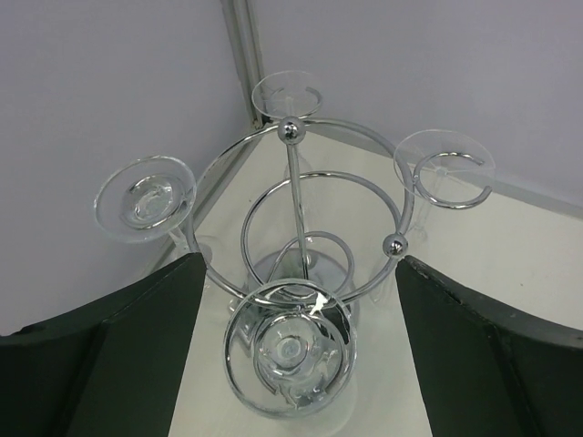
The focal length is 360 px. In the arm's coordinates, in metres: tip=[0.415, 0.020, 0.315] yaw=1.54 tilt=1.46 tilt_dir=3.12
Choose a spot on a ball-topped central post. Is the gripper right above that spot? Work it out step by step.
Ball-topped central post: at (292, 127)
Going straight down, the gripper lands at: (301, 310)
Gap right in the picture ≈ -0.002 m
Gap up in the picture ≈ 0.064 m
Picture right, in the arm's axes = (cos(yaw), sin(yaw)) = (cos(1.54), sin(1.54)) = (0.031, 1.000)
Picture up, in the arm's axes = (-sin(yaw), cos(yaw)) = (-1.000, 0.031)
Move = gap right × picture right + gap up × picture up = -0.002 × (0.031, 1.000) + 0.064 × (-1.000, 0.031) = (-0.064, 0.000) m
New position = tip + move = (0.415, 0.020) + (-0.064, 0.000) = (0.351, 0.020) m
Distance to move = √((-0.064)² + 0.000²) = 0.064 m
Lined up (within 0.02 m)? 0.064 ≥ 0.02, so no
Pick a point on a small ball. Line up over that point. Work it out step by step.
Small ball: at (395, 245)
Going straight down, the gripper lands at: (301, 310)
Gap right in the picture ≈ 0.051 m
Gap up in the picture ≈ 0.029 m
Picture right, in the arm's axes = (cos(yaw), sin(yaw)) = (cos(1.54), sin(1.54)) = (0.031, 1.000)
Picture up, in the arm's axes = (-sin(yaw), cos(yaw)) = (-1.000, 0.031)
Move = gap right × picture right + gap up × picture up = 0.051 × (0.031, 1.000) + 0.029 × (-1.000, 0.031) = (-0.027, 0.052) m
New position = tip + move = (0.415, 0.020) + (-0.027, 0.052) = (0.388, 0.072) m
Distance to move = √((-0.027)² + 0.052²) = 0.059 m
Already lined up (within 0.02 m)? 0.059 ≥ 0.02, so no
